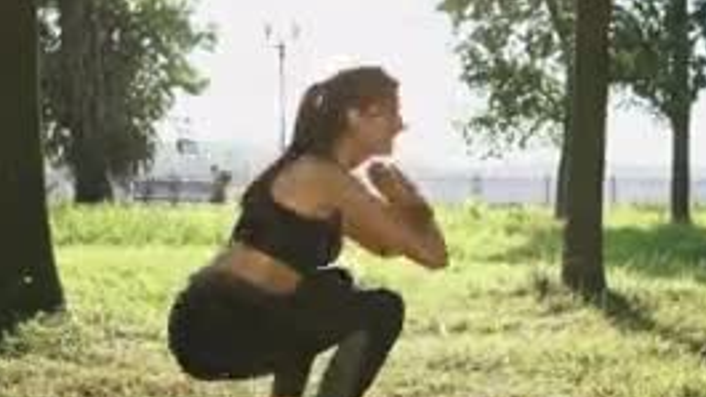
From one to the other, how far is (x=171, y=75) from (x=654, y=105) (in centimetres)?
1350

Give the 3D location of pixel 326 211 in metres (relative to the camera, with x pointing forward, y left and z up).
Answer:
(5.90, 0.11, -0.05)

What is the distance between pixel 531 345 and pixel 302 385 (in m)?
3.71

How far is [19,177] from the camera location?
1104 centimetres

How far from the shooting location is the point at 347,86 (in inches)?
233

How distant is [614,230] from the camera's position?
2756 centimetres

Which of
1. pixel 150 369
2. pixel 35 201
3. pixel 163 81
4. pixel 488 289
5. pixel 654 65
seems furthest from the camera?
pixel 163 81

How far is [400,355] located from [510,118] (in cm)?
3161

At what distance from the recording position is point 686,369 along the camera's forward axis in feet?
29.1

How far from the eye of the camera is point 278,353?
6224 millimetres

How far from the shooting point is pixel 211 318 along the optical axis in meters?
6.14

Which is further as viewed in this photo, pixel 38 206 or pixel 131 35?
pixel 131 35

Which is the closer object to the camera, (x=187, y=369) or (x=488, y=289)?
(x=187, y=369)

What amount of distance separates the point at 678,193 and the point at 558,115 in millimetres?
6285

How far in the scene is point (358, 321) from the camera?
20.0 feet

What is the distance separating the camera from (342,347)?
6.11m

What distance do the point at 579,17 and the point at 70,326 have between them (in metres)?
6.14

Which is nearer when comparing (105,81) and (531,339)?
(531,339)

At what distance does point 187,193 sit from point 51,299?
43843mm

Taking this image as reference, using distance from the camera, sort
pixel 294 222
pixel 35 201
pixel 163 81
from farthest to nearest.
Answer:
1. pixel 163 81
2. pixel 35 201
3. pixel 294 222

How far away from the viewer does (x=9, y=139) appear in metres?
11.0

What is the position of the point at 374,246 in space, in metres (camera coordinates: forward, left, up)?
(5.83, -0.09, -0.19)

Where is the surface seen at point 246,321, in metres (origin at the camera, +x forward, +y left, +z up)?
(6.11, 0.44, -0.50)
